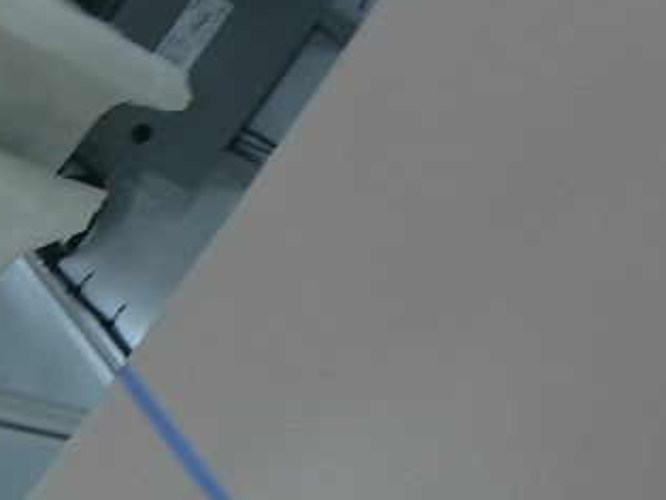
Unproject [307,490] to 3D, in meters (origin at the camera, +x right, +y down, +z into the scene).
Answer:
(-0.013, 0.127, 0.533)

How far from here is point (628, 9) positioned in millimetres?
499

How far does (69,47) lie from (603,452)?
794 millimetres

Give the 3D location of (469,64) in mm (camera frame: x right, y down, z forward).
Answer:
(78, -106, 558)

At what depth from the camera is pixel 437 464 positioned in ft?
1.601

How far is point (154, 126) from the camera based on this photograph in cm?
157.0

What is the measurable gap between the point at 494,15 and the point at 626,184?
144 mm

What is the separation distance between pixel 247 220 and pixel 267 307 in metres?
0.065

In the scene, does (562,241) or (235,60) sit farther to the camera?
(235,60)

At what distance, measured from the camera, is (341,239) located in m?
0.576

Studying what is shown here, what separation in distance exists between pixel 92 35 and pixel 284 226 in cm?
55.7

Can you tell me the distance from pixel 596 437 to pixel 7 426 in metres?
1.135

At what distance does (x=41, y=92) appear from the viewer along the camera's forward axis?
1.177 metres

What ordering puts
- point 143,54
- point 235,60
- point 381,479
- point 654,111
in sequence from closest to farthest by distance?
point 654,111, point 381,479, point 143,54, point 235,60

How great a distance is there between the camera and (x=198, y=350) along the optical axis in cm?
61.7

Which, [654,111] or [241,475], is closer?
[654,111]

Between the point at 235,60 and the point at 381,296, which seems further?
the point at 235,60

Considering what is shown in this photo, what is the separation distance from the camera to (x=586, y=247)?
473 millimetres

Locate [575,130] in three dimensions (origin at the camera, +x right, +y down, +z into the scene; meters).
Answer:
(0.125, -0.061, 0.497)

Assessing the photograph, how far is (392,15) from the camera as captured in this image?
0.610m

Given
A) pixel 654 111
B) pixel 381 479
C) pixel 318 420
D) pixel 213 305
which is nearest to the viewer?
pixel 654 111

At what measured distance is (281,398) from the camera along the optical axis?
56.5cm

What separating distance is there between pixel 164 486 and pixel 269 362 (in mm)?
96
